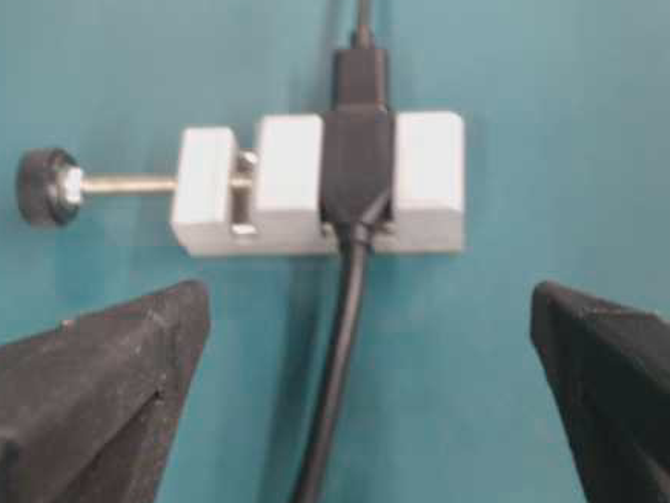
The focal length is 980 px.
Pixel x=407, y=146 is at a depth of 218 mm.
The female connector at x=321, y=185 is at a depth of 216 mm.
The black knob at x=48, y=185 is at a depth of 227 mm.
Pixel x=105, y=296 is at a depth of 239 mm.
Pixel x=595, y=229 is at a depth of 234 mm.
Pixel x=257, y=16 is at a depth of 274 mm.
